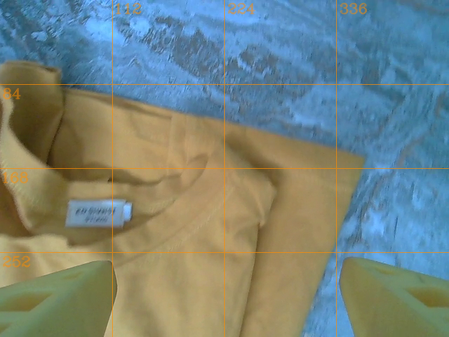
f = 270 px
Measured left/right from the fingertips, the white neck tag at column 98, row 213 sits 3.3 inches to the left.
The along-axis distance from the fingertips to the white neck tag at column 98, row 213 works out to 3.2 inches.
